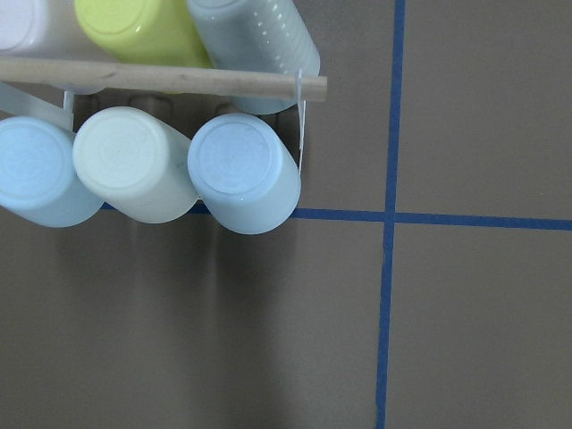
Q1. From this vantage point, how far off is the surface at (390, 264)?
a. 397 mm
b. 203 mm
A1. a

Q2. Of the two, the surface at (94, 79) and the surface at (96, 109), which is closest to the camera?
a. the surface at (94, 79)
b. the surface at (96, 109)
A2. a

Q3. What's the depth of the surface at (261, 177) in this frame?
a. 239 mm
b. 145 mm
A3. a

